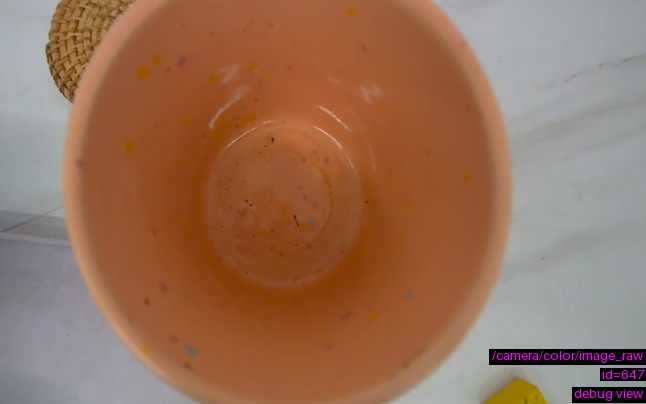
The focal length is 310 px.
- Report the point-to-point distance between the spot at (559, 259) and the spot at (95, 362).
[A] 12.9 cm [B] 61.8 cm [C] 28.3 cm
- C
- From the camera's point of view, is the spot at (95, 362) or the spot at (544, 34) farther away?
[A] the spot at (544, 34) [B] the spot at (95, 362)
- A
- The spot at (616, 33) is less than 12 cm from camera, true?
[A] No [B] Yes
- A
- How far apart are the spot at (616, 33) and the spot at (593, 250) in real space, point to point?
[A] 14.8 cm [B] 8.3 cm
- A
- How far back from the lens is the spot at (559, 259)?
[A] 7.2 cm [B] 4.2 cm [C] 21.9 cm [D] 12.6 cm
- C
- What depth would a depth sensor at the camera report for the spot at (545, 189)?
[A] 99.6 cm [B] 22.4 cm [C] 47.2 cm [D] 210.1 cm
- B
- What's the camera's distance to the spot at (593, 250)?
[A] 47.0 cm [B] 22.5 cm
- B
